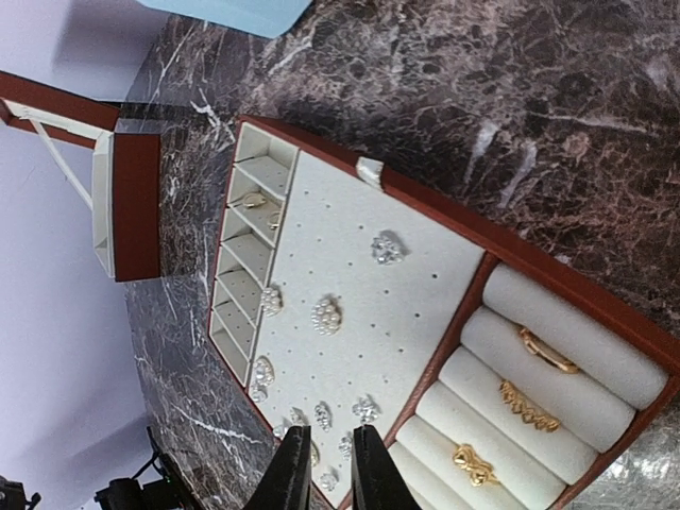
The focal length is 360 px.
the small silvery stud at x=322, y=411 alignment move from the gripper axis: Left by 0.4 centimetres / down by 3.9 centimetres
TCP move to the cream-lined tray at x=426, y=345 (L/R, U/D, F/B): Right by 2.9 centimetres / up by 1.6 centimetres / forward by 2.3 centimetres
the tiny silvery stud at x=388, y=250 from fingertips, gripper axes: Right by 1.8 centimetres / up by 4.0 centimetres / forward by 4.1 centimetres
